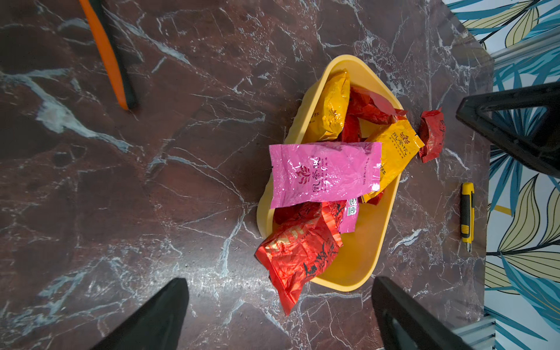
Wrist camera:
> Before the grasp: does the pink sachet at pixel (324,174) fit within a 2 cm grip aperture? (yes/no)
no
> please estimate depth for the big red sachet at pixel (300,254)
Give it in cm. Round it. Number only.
16
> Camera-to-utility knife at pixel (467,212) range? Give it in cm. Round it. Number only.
47
